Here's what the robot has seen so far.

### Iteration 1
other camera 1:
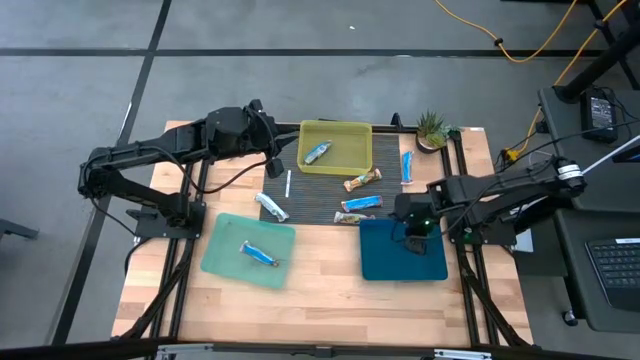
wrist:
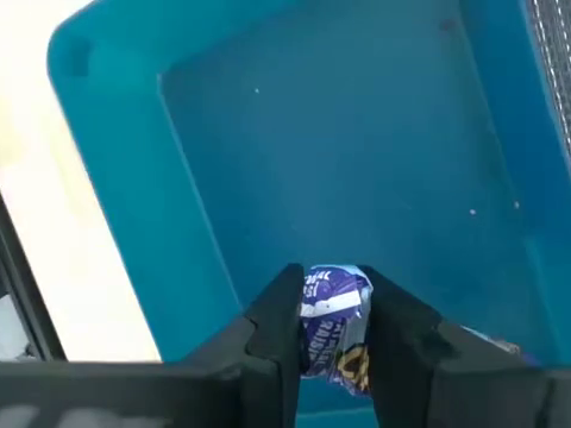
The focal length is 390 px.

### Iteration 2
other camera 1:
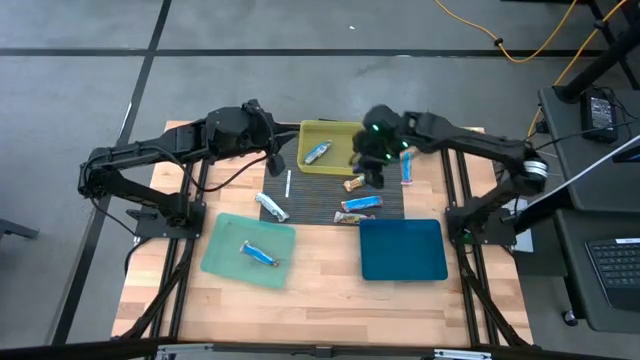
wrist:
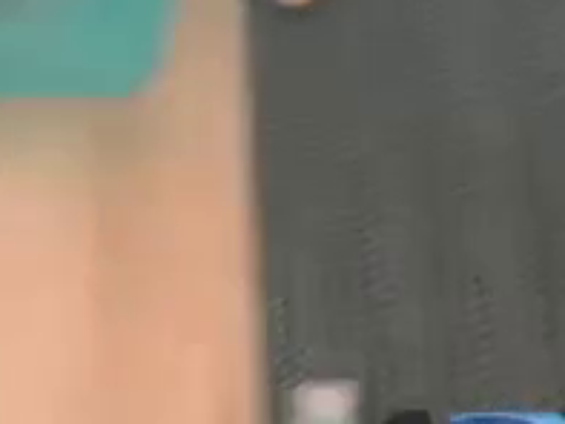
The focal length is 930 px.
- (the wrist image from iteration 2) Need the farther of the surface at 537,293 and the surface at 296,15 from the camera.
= surface at 296,15
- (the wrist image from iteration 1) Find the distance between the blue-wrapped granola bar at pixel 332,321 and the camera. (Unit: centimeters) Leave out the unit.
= 8.2

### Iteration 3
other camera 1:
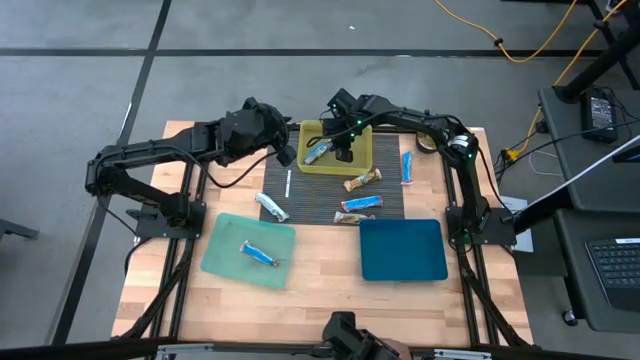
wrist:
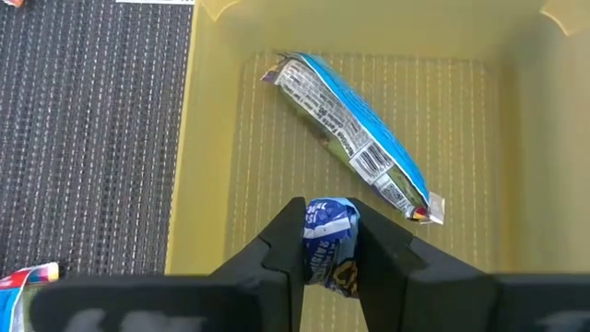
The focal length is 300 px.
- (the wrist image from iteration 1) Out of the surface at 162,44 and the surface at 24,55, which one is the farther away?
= surface at 24,55
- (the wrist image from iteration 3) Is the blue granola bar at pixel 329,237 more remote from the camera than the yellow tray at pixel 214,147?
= No
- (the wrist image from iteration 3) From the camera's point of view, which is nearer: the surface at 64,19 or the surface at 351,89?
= surface at 351,89
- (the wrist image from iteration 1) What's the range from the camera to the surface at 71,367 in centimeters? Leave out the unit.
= 3.6
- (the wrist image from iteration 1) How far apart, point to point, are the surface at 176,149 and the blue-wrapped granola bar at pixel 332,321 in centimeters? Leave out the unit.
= 17.9
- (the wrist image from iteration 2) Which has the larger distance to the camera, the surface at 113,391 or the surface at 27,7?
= surface at 27,7
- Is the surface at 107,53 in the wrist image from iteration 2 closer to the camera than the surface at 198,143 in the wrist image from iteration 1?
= No
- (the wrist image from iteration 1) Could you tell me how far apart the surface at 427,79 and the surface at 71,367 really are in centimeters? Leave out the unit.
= 19.1
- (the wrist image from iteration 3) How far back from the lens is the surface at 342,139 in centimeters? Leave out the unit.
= 16.8
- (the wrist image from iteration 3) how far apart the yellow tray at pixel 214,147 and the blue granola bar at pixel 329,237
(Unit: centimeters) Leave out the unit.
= 10.2
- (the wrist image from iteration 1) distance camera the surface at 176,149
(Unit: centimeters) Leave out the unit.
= 23.2
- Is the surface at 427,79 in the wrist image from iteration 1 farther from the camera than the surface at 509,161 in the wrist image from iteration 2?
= No
